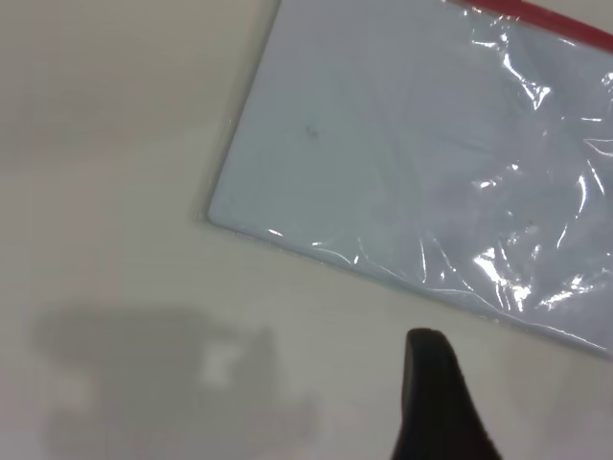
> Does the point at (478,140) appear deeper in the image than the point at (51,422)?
yes
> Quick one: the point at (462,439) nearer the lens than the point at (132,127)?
yes
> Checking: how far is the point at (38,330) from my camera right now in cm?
33.7 centimeters
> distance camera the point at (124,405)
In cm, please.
34.0 centimeters
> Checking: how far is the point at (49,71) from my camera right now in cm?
36.8 centimeters
